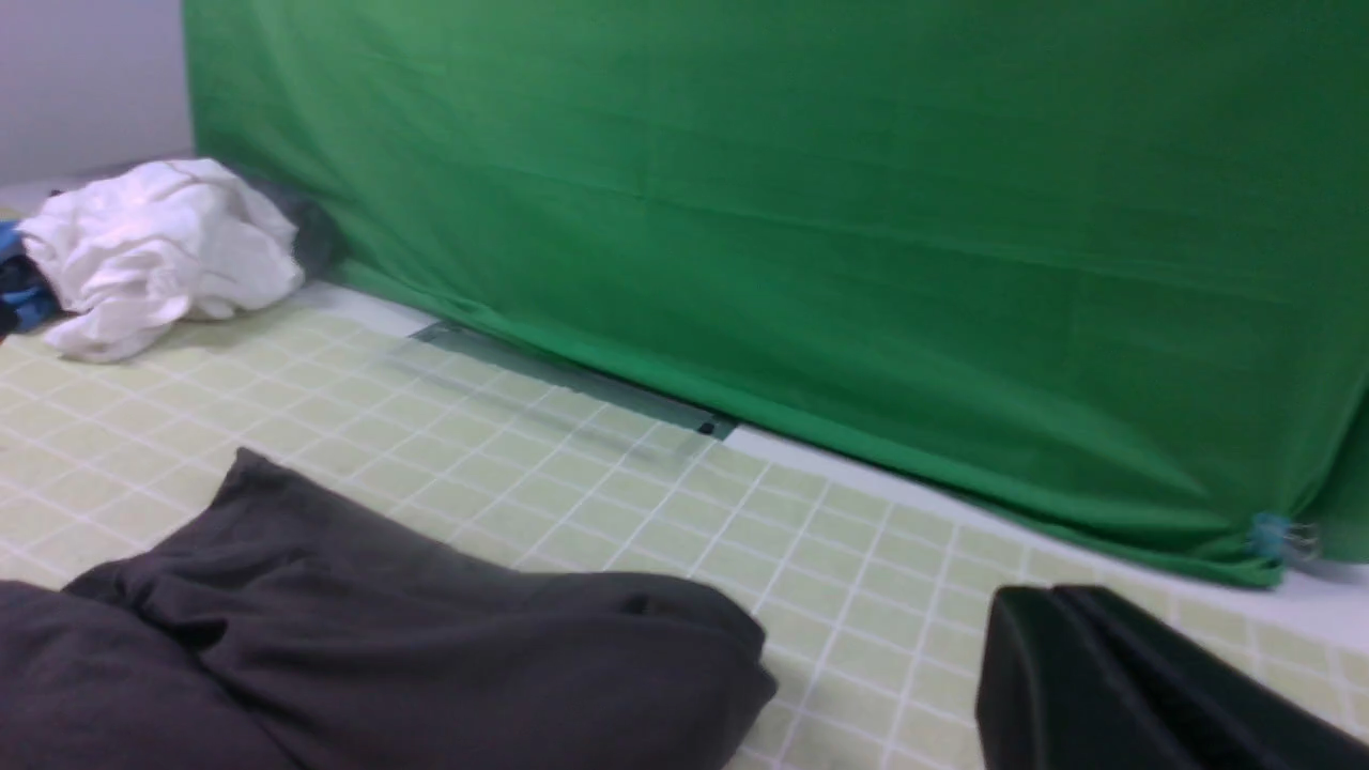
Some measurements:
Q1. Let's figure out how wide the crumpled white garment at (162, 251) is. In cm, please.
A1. about 19.9 centimeters

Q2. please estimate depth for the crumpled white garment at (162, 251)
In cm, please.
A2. about 77.9 centimeters

